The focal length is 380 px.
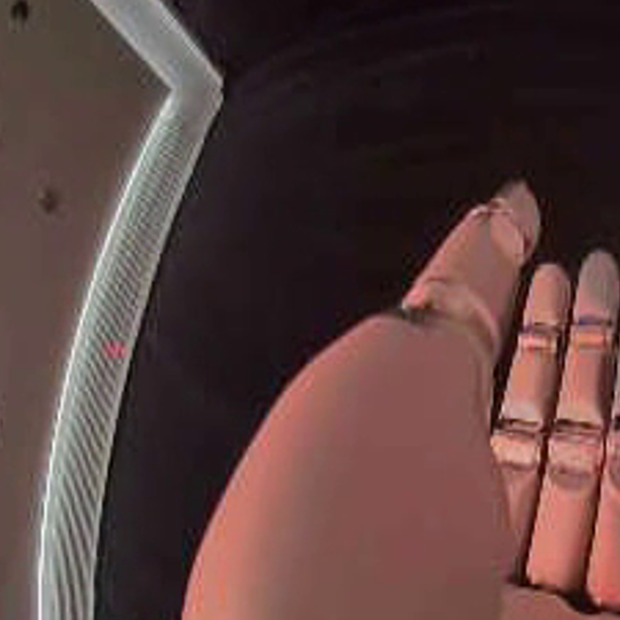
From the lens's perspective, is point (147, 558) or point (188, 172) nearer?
point (147, 558)

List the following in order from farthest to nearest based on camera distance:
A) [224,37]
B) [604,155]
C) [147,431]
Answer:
[224,37]
[147,431]
[604,155]

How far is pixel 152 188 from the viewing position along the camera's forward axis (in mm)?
1485

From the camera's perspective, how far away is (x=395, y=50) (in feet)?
3.040

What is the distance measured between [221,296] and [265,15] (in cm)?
92.8

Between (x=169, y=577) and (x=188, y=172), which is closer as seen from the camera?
(x=169, y=577)

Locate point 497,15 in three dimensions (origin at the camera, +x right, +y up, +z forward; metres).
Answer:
(0.403, 0.606, 0.739)

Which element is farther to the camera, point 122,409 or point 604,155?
point 122,409

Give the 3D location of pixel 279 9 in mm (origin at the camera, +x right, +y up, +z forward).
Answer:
(-182, 912, 1316)

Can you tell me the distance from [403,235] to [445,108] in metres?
0.263

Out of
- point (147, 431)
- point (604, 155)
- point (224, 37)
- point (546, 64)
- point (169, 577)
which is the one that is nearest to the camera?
point (604, 155)

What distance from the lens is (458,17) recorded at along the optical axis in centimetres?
81.8

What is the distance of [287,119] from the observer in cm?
115.7

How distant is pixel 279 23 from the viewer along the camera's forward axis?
1.357 metres

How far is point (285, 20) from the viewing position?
1339 millimetres

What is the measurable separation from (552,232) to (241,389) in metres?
0.727

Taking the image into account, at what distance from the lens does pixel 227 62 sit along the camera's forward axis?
162.2cm

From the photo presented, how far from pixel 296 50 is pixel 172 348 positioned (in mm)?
934

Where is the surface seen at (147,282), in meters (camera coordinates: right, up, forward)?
(-0.640, 0.094, 1.446)

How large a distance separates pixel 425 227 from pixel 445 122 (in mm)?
214

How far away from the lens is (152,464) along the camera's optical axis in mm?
1128

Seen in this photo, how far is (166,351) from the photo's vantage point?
123.4 cm

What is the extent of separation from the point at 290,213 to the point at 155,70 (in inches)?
40.99
